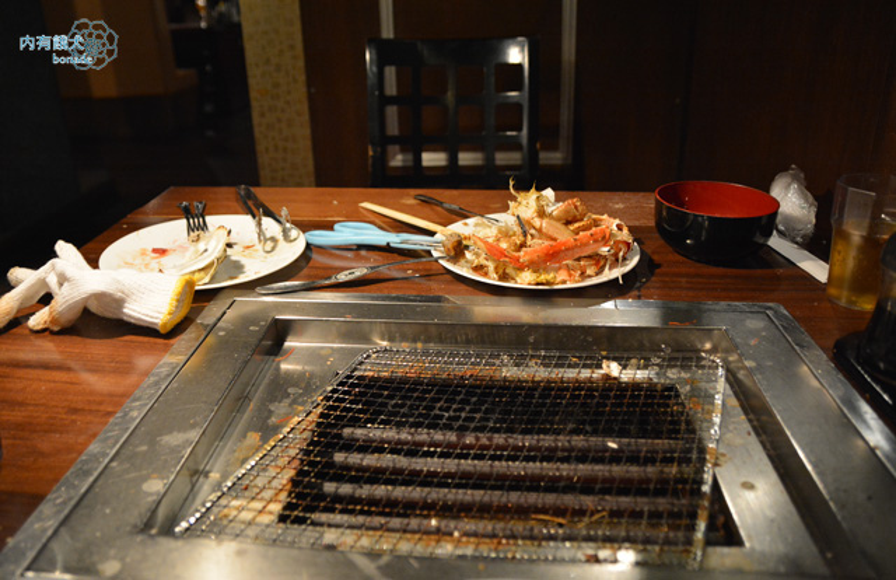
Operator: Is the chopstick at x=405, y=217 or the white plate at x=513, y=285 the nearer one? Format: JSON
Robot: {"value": "white plate"}
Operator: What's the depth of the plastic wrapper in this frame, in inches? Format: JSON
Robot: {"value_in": 34.2}
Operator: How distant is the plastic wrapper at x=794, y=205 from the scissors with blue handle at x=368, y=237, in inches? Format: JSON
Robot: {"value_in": 17.4}
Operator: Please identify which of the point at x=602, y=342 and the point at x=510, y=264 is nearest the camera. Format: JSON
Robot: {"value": "point at x=602, y=342"}
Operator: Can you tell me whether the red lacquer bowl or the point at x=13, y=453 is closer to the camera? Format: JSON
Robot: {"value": "point at x=13, y=453"}
